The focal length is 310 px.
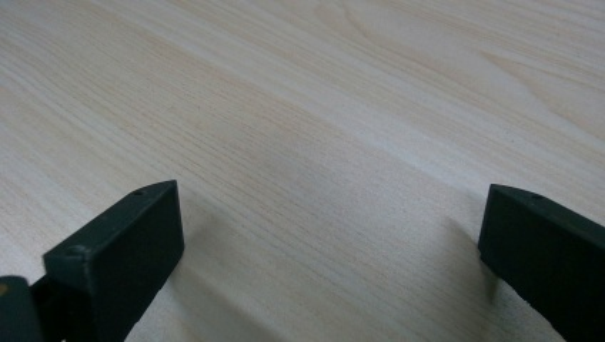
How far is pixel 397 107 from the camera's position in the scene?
0.121 metres

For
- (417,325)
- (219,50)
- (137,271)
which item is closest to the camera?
(137,271)

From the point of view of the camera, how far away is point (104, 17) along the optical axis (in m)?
0.146

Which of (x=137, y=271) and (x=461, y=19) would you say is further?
(x=461, y=19)

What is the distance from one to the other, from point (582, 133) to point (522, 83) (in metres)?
0.029

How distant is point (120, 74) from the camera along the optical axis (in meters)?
0.129

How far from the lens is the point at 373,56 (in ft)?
0.439

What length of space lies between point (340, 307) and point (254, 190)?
0.045 metres

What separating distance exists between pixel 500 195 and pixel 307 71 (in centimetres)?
8.6

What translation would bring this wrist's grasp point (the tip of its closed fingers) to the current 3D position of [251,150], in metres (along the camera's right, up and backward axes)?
(-0.027, 0.014, 0.000)

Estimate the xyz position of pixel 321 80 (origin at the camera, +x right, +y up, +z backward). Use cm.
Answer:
(0.8, 3.7, -12.8)

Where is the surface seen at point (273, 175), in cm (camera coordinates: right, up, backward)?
(-1.0, -0.2, -10.8)

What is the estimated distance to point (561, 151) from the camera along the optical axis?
0.368 ft

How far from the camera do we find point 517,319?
8.7cm

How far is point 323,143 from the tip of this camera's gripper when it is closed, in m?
0.017

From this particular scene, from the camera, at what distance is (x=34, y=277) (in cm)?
9.0

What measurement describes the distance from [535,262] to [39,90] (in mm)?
176

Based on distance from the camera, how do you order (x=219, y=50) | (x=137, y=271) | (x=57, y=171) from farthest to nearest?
(x=219, y=50)
(x=57, y=171)
(x=137, y=271)

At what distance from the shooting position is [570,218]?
0.208 feet

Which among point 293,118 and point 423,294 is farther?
point 293,118

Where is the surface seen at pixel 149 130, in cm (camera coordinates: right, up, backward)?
(-5.8, 1.5, -11.7)

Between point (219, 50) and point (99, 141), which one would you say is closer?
point (99, 141)

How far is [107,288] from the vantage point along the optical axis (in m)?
0.053

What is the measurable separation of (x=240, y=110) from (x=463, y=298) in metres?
0.098

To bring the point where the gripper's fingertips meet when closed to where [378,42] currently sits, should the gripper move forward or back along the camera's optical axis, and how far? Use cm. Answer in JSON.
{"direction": "forward", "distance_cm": 2.6}

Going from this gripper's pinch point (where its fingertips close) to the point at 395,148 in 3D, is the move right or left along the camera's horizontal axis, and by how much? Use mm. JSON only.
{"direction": "right", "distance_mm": 25}

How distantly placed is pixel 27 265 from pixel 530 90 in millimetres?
189
